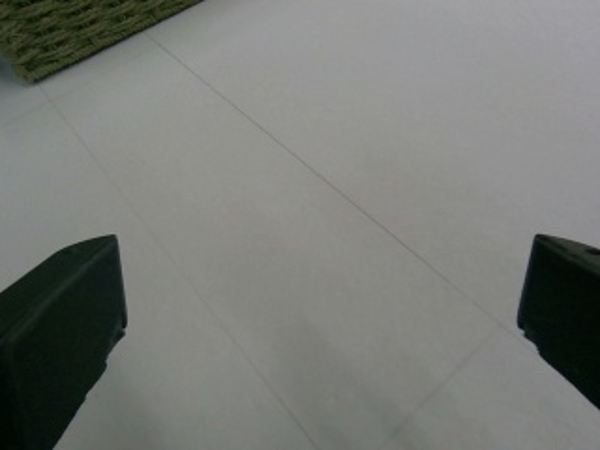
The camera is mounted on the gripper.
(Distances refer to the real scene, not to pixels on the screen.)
[INFO] point-to-point distance the spot at <188, 19>–the spot at <207, 134>: 13.9 centimeters
[INFO] the spot at <252, 25> distance from viewpoint: 32.3 centimeters
[INFO] straight-line distance the spot at <254, 413> to the spot at <252, 25>: 28.5 centimeters
[INFO] nearer to lens (the spot at <104, 51> / the spot at <254, 413>): The spot at <254, 413>
[INFO] lens-to-spot at <23, 175> distance: 24.8 centimeters
[INFO] the spot at <188, 19> distance to camera: 33.3 centimeters
[INFO] distance from the spot at <23, 175> to the spot at <104, 51>: 12.7 centimeters
[INFO] the spot at <29, 70> depth estimate: 29.0 centimeters
